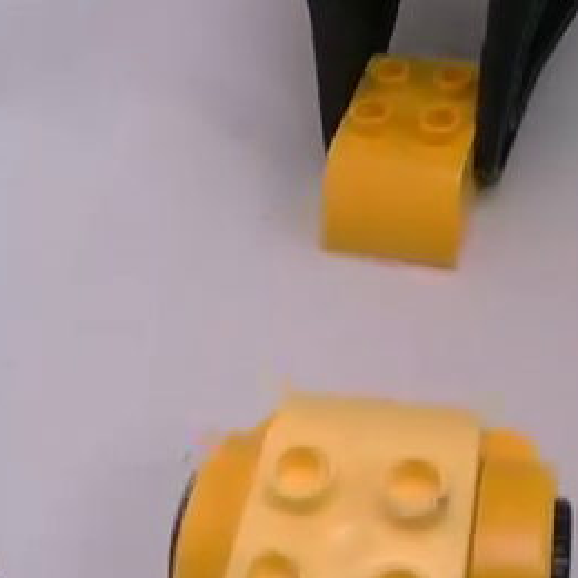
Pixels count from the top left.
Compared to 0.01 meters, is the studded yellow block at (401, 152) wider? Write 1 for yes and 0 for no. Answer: 1
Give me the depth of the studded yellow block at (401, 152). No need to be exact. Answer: 19 centimeters from the camera.
